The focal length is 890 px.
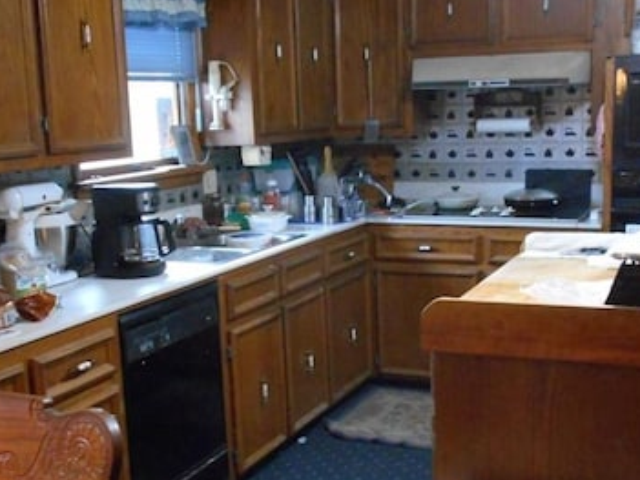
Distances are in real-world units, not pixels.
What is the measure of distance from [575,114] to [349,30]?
1.29m

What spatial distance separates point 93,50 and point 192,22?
0.97 m

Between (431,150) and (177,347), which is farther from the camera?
(431,150)

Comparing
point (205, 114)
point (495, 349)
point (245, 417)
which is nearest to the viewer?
point (495, 349)

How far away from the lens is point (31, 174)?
3.30m

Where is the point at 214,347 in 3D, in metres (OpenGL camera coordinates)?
(-0.39, -0.40, -3.29)

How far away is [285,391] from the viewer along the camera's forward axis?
3828 millimetres

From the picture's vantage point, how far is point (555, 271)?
2.51 m

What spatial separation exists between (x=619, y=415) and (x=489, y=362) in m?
0.31

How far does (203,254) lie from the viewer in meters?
3.67

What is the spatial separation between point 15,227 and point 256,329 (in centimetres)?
104

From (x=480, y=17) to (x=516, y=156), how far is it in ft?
2.56

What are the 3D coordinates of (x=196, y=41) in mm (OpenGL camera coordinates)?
(-577, 924, -4237)

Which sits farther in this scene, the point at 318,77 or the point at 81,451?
the point at 318,77

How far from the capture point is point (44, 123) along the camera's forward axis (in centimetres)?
296

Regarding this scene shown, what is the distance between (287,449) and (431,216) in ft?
4.99

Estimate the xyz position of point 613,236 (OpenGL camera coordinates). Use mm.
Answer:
(1003, 12, -3024)

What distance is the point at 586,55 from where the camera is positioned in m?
4.39

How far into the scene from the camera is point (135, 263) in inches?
125

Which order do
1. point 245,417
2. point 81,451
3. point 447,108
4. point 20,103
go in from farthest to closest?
1. point 447,108
2. point 245,417
3. point 20,103
4. point 81,451

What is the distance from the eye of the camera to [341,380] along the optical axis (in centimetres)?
438

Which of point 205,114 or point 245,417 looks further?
point 205,114

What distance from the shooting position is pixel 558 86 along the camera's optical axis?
461 centimetres
